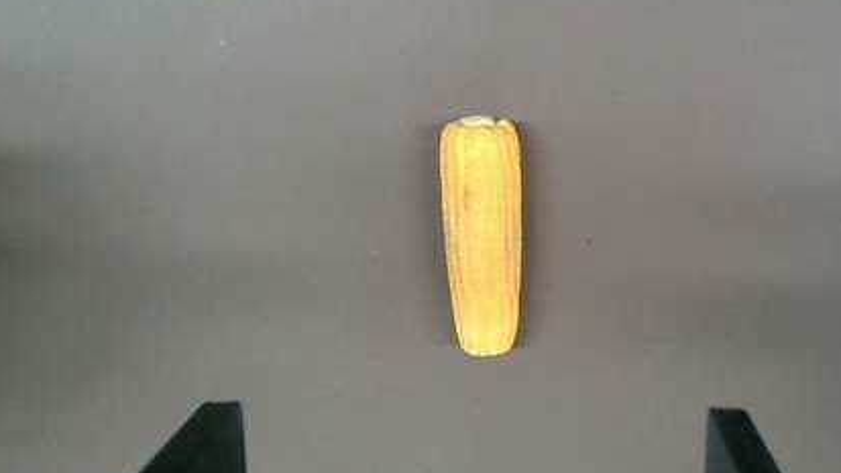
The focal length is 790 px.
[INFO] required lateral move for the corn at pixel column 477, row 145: left
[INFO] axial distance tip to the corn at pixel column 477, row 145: 32.6cm
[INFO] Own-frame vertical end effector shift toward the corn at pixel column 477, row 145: up
